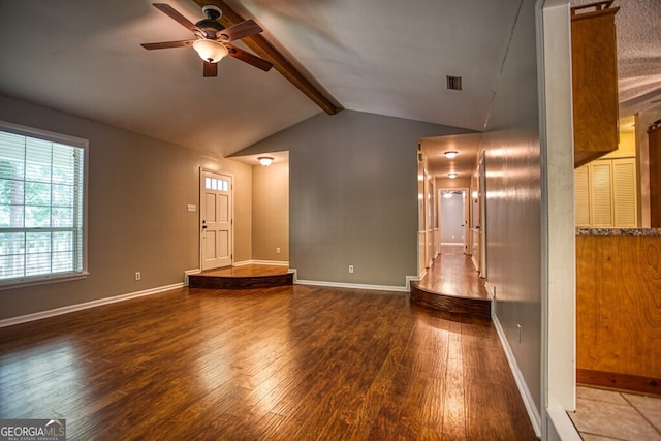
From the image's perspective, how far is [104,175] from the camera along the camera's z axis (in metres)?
4.36

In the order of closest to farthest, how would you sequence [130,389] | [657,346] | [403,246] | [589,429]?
[589,429], [657,346], [130,389], [403,246]

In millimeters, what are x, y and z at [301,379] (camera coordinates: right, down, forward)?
(-212, 1146, 2223)

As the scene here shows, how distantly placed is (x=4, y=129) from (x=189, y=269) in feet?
10.4

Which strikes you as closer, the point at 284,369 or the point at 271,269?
the point at 284,369

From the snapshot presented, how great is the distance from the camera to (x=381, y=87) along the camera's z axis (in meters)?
4.04

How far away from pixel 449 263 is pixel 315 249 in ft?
10.8

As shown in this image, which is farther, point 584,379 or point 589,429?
point 584,379

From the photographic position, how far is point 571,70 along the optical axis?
1.53 metres

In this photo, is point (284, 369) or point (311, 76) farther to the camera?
point (311, 76)

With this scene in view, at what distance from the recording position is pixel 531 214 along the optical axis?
1.79 metres

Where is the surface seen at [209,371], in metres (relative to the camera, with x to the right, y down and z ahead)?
(-0.93, 1.16, 2.36)

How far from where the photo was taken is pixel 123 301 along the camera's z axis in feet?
14.9

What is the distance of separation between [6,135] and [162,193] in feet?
6.50

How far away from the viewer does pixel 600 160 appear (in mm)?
5238

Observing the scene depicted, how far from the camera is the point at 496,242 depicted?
323 cm

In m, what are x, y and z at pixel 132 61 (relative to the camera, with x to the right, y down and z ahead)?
(-2.16, -1.74, 3.38)

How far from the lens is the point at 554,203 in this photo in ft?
4.85

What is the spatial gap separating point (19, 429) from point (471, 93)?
4.64 meters

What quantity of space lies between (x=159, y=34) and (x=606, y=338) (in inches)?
172

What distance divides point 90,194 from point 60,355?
2342 millimetres

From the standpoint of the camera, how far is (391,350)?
2738mm

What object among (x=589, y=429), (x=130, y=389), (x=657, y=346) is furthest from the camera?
(x=130, y=389)
